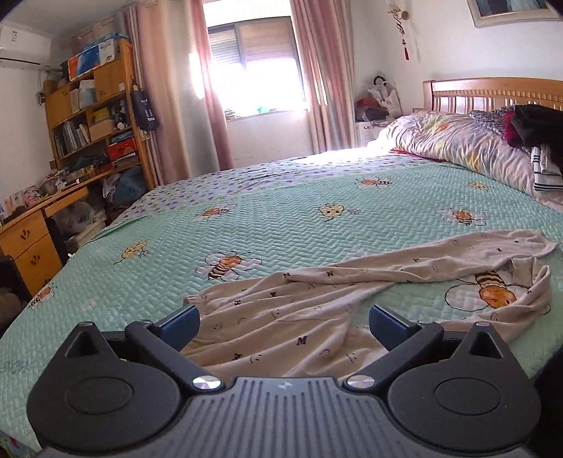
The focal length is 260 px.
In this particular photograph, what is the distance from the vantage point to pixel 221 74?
258.1 centimetres

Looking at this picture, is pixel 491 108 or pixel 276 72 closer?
pixel 491 108

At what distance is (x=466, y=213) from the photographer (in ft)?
1.813

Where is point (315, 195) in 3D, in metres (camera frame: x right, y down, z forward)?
(0.098, -0.155, 0.833)

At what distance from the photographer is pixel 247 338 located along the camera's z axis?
310 millimetres

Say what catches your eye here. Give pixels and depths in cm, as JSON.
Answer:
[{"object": "green bee quilt", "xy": [281, 225], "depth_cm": 64.9}, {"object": "cream pajamas", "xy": [281, 317], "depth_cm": 34.4}]

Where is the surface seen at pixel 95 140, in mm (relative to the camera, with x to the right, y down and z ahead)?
(-1661, -903, 1731)

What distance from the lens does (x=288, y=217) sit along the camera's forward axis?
69.0 centimetres

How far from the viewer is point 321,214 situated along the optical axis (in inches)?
26.89

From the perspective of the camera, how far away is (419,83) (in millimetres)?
1755

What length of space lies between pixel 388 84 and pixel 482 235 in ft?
7.968

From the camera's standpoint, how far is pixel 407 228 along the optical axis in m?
0.535

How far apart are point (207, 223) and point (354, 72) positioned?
2407mm

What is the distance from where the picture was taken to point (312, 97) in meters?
2.249

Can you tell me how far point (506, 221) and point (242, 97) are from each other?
9.548ft

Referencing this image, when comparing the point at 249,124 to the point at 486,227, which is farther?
the point at 249,124

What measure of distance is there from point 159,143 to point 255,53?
65.34 inches

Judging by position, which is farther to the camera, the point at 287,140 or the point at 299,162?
the point at 287,140
